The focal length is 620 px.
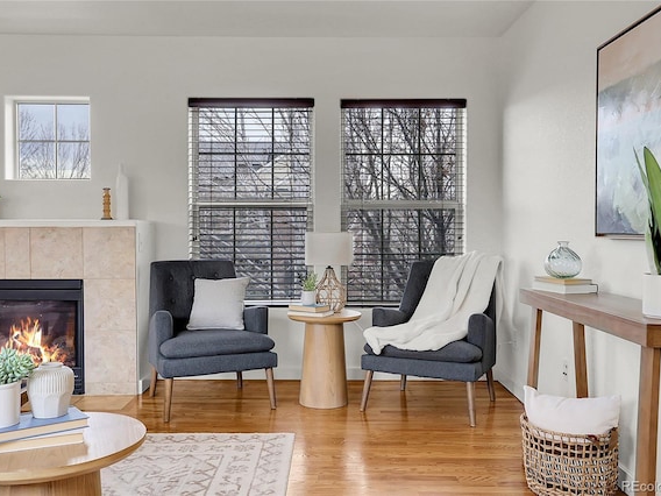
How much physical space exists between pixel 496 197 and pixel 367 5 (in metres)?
1.73

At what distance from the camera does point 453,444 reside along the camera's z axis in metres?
3.28

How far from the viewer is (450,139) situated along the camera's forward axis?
478 cm

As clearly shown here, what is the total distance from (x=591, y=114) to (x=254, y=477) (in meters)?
2.44

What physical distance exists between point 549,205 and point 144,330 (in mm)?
2879

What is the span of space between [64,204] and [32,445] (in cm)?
319

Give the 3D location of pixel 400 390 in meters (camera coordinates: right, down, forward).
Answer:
(0.50, 1.02, 4.40)

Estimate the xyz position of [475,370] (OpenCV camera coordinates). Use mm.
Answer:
(853, 723, 3629)

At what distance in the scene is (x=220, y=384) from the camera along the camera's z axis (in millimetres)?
4571

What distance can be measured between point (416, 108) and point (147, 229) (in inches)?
87.8

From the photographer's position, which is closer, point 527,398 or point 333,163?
point 527,398

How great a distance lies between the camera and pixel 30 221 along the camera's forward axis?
420 centimetres

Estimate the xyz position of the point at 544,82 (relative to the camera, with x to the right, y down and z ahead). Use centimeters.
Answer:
(132, -102, 380)

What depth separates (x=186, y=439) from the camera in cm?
331

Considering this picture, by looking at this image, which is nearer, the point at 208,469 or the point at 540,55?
the point at 208,469

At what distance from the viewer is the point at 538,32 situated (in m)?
3.90

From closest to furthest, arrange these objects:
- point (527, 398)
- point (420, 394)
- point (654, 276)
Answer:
point (654, 276)
point (527, 398)
point (420, 394)

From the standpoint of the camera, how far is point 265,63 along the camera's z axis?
468 cm

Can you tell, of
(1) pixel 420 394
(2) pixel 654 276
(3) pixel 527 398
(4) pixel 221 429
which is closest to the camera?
(2) pixel 654 276

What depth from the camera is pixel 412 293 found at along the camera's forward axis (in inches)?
172

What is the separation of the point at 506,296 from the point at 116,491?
3004mm

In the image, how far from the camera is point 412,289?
438 centimetres

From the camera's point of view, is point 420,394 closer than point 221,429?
No
